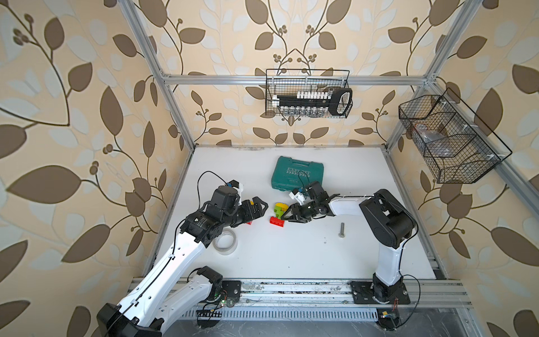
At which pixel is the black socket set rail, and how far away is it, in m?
(338, 101), 0.850 m
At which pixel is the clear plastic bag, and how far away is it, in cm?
(437, 143), 71.0 cm
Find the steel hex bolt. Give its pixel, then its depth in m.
(341, 234), 0.881 m
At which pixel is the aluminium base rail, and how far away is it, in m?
(256, 293), 0.766 m
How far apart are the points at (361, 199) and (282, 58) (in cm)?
66.1
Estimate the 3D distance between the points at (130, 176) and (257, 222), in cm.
52.9
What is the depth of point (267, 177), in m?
1.067
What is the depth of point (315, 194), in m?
0.805
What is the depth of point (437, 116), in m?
0.851
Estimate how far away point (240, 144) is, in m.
1.251
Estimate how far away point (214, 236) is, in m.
0.528
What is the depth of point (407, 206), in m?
1.011
